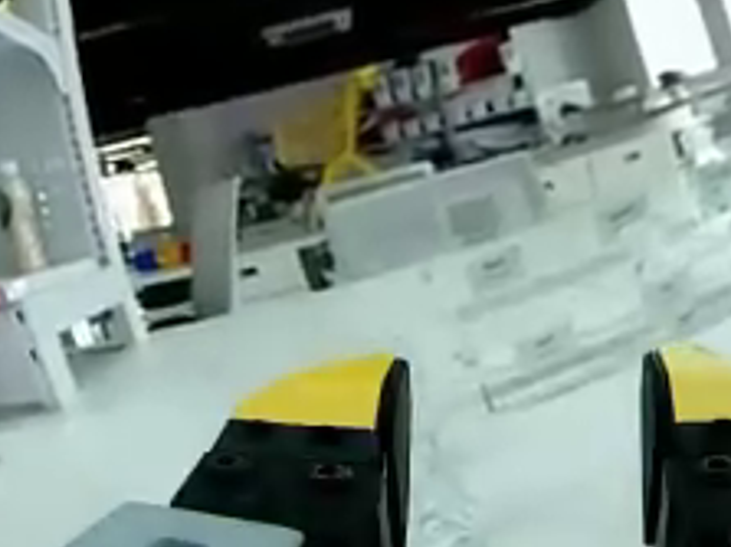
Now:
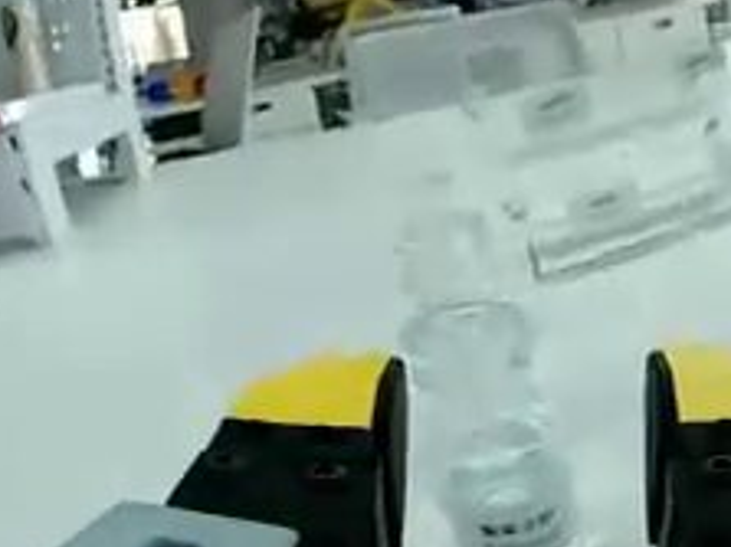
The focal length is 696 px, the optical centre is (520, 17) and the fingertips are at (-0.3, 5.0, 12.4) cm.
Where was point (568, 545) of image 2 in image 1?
out of view
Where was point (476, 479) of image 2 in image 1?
out of view
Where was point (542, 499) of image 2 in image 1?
out of view
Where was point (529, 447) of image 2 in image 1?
[460, 535]
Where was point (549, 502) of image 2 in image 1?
out of view
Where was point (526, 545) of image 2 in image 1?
out of view
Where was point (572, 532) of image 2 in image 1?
out of view
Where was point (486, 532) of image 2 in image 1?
out of view
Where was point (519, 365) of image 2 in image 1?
[458, 483]
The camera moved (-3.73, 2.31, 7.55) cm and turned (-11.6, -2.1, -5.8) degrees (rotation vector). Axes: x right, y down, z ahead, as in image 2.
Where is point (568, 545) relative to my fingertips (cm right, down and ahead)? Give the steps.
Same point in image 1: out of view, so can't triangulate
Depth ≈ 17.1 cm
Right of the camera ≈ 1.5 cm
Down from the camera ≈ 16.5 cm
Offset = (right, down, depth) − fingertips = (1.5, 16.5, 17.1) − (-0.3, 5.0, 12.4) = (1.8, 11.5, 4.7) cm
Between the fingers? no
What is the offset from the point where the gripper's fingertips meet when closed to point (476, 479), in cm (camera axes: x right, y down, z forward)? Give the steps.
Same point in image 1: out of view, so can't triangulate
Depth ≈ 16.7 cm
Right of the camera ≈ -1.2 cm
Down from the camera ≈ 13.3 cm
Offset = (right, down, depth) − fingertips = (-1.2, 13.3, 16.7) − (-0.3, 5.0, 12.4) = (-0.9, 8.3, 4.3) cm
Between the fingers? no
